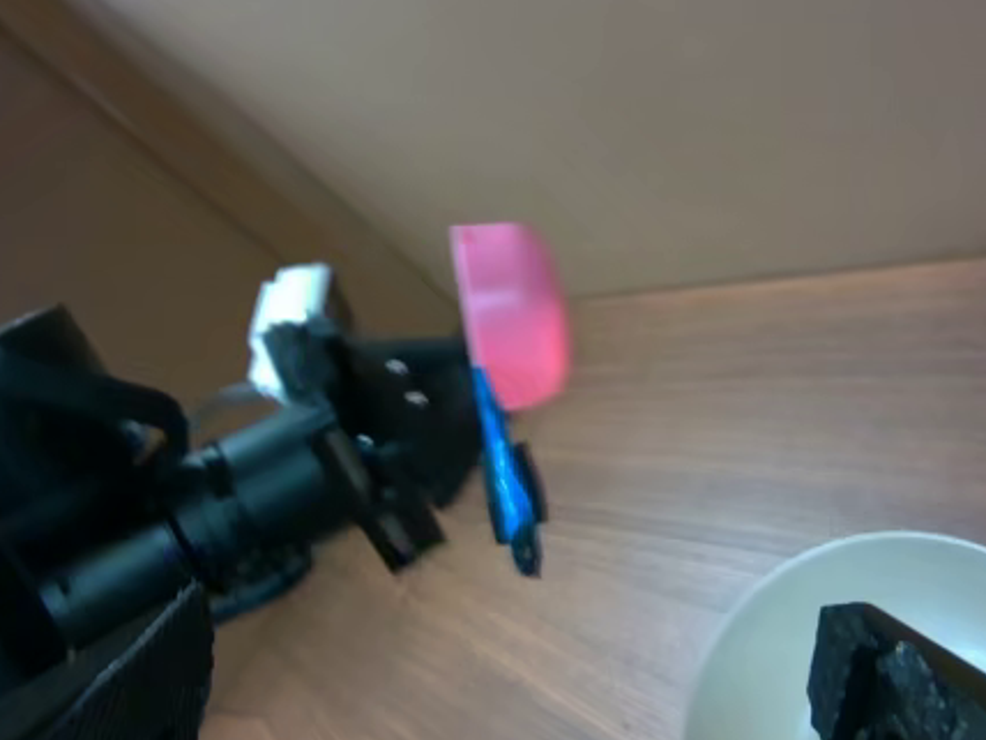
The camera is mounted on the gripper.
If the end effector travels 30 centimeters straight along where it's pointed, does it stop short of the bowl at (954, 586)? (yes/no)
no
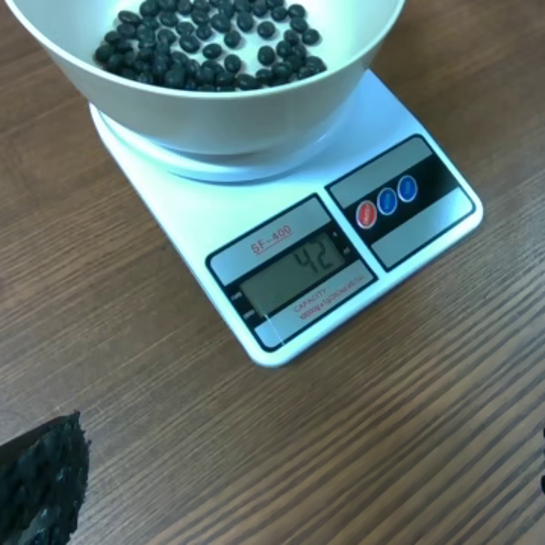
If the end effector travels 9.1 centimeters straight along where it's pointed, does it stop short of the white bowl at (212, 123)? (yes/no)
yes
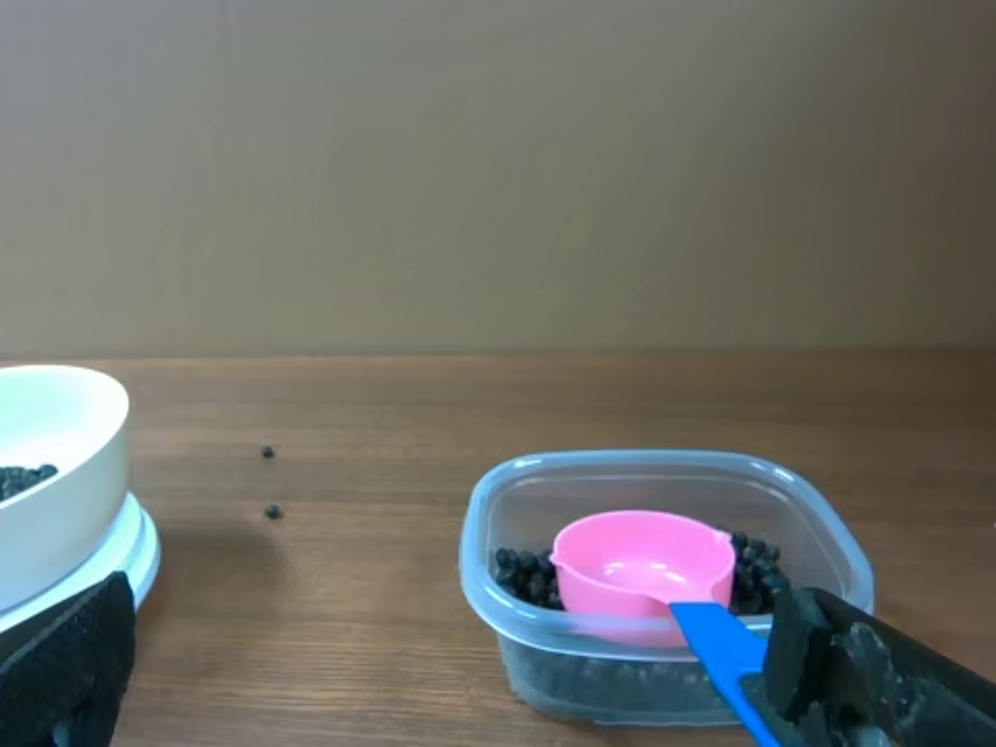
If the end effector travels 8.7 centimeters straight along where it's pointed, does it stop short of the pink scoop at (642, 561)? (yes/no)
yes
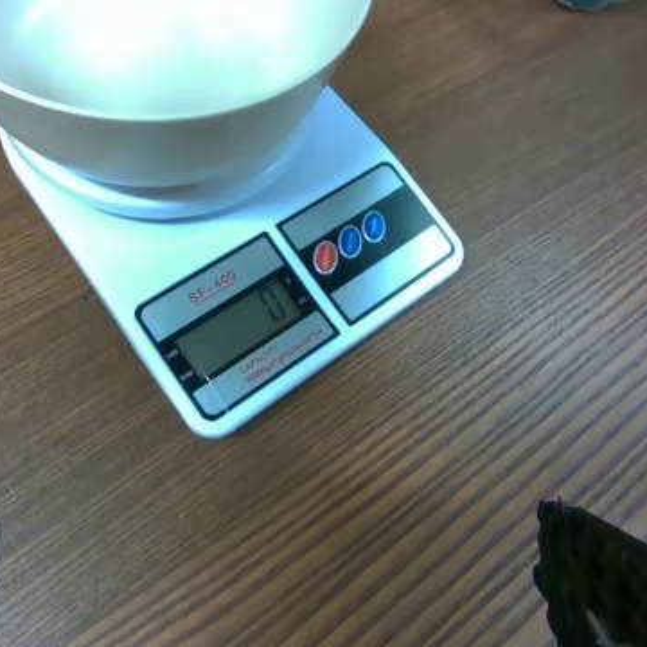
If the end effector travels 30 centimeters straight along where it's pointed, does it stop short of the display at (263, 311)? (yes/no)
no
